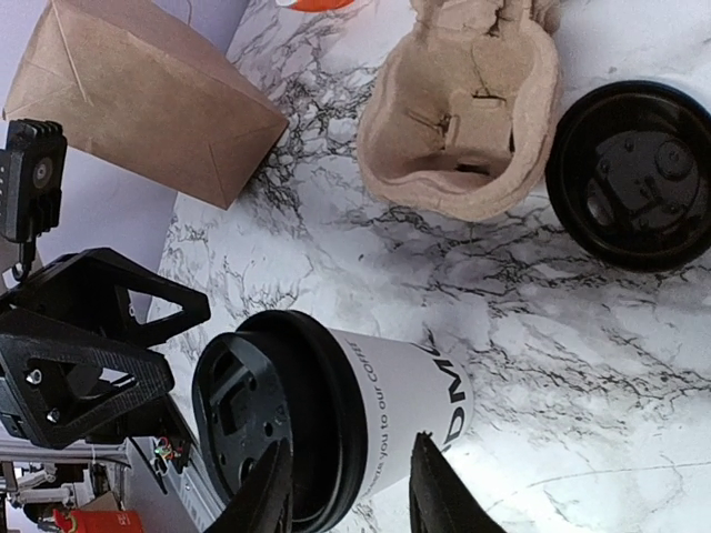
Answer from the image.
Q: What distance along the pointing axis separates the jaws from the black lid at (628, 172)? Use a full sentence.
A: The forward offset of the black lid at (628, 172) from the gripper's fingertips along the tool axis is 8.6 cm.
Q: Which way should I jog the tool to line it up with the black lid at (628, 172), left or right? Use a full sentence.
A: The black lid at (628, 172) is positioned to the gripper's right.
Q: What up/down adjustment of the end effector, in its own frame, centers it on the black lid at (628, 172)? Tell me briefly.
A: It's 6.3 cm up.
